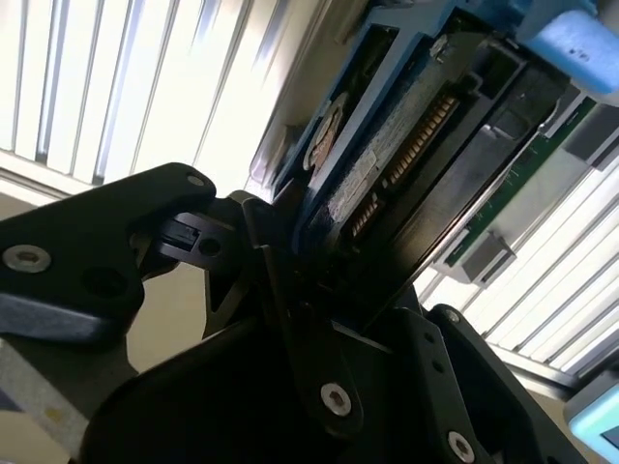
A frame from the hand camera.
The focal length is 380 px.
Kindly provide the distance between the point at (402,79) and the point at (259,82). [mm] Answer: Roughly 158 mm in a straight line.
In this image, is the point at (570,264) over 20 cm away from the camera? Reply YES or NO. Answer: YES.
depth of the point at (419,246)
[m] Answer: Its depth is about 0.095 m.
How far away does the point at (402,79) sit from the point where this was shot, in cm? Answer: The depth is 10.9 cm.
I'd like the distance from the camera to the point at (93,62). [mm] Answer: 239 mm.
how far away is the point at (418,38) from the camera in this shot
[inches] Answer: I'd say 4.2 in.
